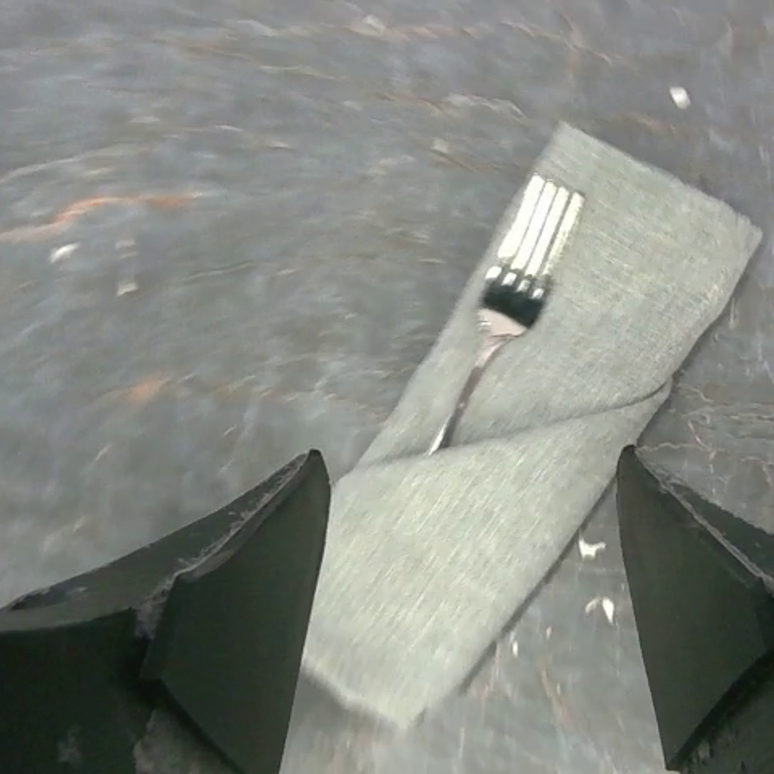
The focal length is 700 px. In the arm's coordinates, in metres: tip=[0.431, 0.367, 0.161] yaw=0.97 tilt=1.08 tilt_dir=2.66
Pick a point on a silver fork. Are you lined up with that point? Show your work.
Silver fork: pixel (518, 282)
Going straight down, the gripper lands at: (542, 489)
Gap right in the picture ≈ -0.008 m
Gap up in the picture ≈ 0.084 m
Picture right, in the arm's axes = (cos(yaw), sin(yaw)) = (cos(0.97), sin(0.97)) = (0.565, 0.825)
Picture up, in the arm's axes = (-sin(yaw), cos(yaw)) = (-0.825, 0.565)
Move = gap right × picture right + gap up × picture up = -0.008 × (0.565, 0.825) + 0.084 × (-0.825, 0.565) = (-0.074, 0.041) m
Goal = tip + move = (0.431, 0.367) + (-0.074, 0.041) = (0.357, 0.408) m
Length of the move = √((-0.074)² + 0.041²) = 0.085 m
Lined up (within 0.02 m)? 0.085 ≥ 0.02, so no
